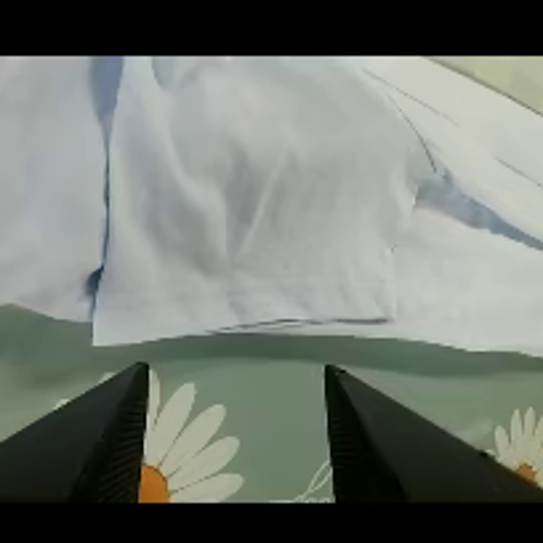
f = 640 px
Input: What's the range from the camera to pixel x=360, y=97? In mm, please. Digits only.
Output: 364
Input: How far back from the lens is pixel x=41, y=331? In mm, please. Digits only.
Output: 256
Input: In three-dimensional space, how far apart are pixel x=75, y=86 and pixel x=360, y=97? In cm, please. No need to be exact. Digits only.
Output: 17
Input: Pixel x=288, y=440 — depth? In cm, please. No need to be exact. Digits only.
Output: 34
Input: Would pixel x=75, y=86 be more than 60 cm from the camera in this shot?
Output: no
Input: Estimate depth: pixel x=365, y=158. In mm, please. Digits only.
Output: 367
